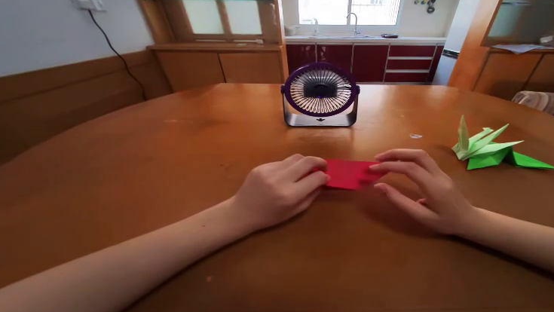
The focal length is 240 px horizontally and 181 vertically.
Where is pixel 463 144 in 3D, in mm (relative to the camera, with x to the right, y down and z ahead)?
(315, -23, 353)

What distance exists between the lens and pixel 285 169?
0.828 feet

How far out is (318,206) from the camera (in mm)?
327

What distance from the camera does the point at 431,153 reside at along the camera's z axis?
39.3 cm

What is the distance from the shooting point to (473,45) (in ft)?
4.642

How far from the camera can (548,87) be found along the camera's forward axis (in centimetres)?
143.4

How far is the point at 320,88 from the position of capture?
0.482m

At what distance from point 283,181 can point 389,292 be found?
0.165 metres

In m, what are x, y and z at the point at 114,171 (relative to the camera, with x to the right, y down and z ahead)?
(-0.240, 0.028, 0.438)

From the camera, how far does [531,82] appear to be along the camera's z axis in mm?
1400

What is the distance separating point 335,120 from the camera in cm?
52.8

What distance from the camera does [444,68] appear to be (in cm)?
216.5

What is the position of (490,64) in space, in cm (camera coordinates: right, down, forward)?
(150.6, -85.5, 134.4)
